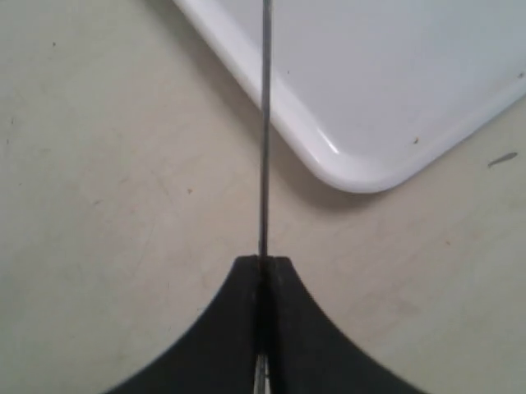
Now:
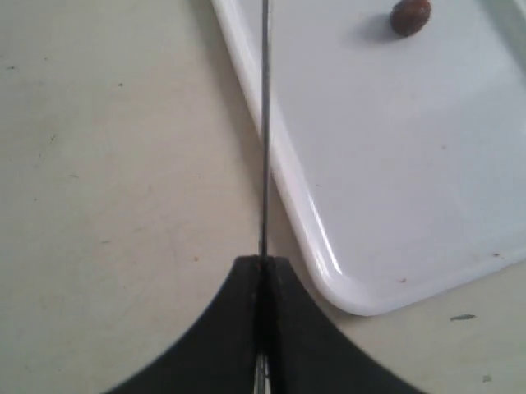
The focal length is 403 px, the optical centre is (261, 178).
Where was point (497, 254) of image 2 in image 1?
[522, 74]
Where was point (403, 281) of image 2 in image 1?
[416, 141]
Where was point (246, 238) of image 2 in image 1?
[232, 153]
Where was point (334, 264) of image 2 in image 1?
[333, 149]
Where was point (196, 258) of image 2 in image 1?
[188, 191]
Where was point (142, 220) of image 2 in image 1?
[124, 170]
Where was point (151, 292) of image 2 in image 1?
[156, 237]
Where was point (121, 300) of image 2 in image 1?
[130, 253]
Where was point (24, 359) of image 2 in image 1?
[62, 334]
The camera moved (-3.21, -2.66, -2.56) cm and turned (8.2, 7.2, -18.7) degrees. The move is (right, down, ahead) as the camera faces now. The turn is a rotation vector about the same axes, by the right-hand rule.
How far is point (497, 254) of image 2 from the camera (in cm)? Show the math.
In image 1: (522, 74)
Lens distortion: small
Without the rotation = (522, 74) rotated by (-8.2, -7.2, 18.7) degrees = (462, 211)
Parallax in y = 211 - 254 = -43 px
Pixels from centre = 211 - 178 = 33 px
Depth = (focal length · move down - pixels from centre · move ahead) / parallax = (403 · (-2.66) - 33 · (-2.56)) / (-43) = (-1071.98 - (-84.48)) / (-43) = -987.5 / (-43) = 23.0 cm
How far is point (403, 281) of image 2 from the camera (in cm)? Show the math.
In image 1: (416, 141)
Lens distortion: small
Without the rotation = (416, 141) rotated by (-8.2, -7.2, 18.7) degrees = (356, 240)
Parallax in x = 356 - 403 = -47 px
Pixels from centre = 356 - 261 = 95 px
Depth = (focal length · move right - pixels from centre · move ahead) / parallax = (403 · (-3.21) - 95 · (-2.56)) / (-47) = (-1293.63 - (-243.2)) / (-47) = -1050.43 / (-47) = 22.3 cm
